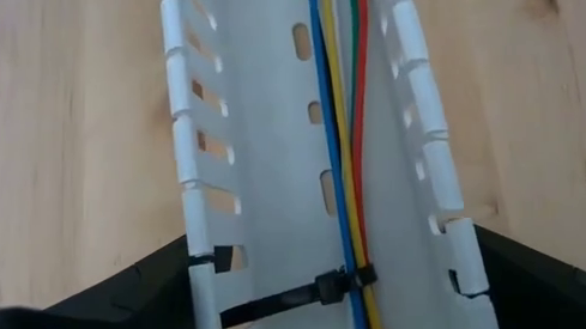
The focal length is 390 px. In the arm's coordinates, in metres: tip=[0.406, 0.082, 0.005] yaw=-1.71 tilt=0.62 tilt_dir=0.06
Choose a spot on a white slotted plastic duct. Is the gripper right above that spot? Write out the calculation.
White slotted plastic duct: pixel (322, 177)
Going straight down, the gripper lands at: (349, 236)
Offset right in the image ≈ -0.007 m
Offset up in the image ≈ 0.017 m
Image right, in the arm's axes = (cos(yaw), sin(yaw)) = (cos(-1.71), sin(-1.71)) = (-0.139, -0.990)
Image up, in the arm's axes = (-sin(yaw), cos(yaw)) = (0.990, -0.139)
Move = offset right × image right + offset up × image up = -0.007 × (-0.139, -0.990) + 0.017 × (0.990, -0.139) = (0.018, 0.005) m
Goal = tip + move = (0.406, 0.082) + (0.018, 0.005) = (0.424, 0.087) m
Distance to move = √(0.018² + 0.005²) = 0.019 m
Lined up (within 0.02 m)? 0.019 < 0.02, so yes
